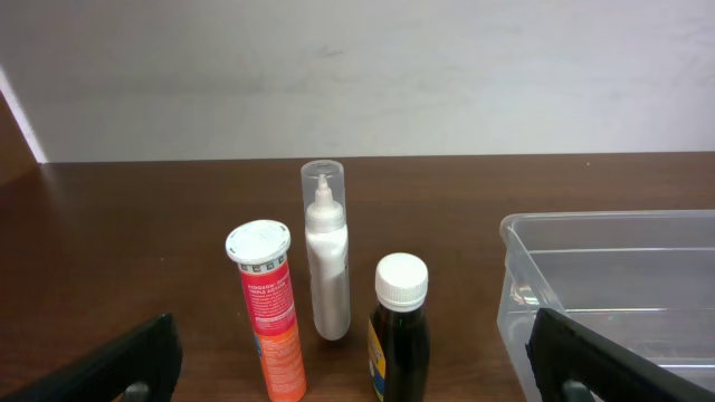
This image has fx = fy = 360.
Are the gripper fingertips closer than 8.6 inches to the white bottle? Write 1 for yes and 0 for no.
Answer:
1
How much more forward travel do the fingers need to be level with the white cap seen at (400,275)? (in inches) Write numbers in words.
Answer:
four inches
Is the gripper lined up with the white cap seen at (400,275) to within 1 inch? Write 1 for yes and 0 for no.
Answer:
0
